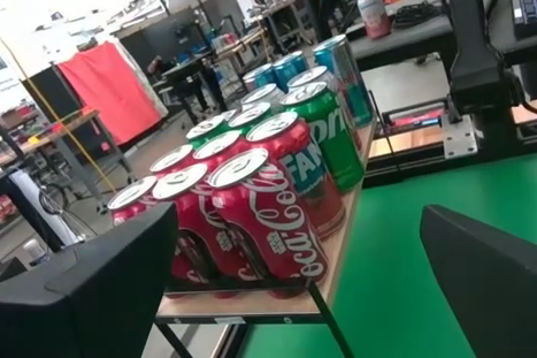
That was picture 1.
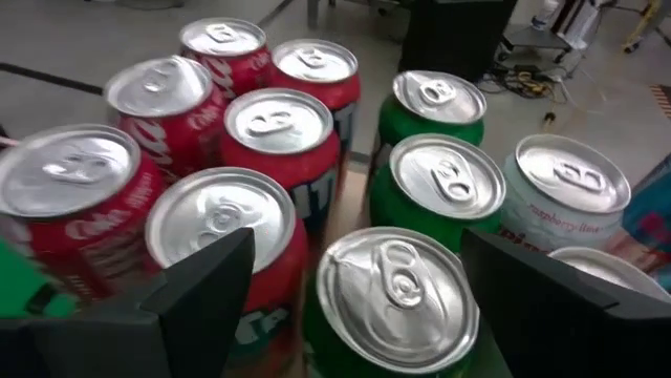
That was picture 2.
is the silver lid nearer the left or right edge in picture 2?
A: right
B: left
A
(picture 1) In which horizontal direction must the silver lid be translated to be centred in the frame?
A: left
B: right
B
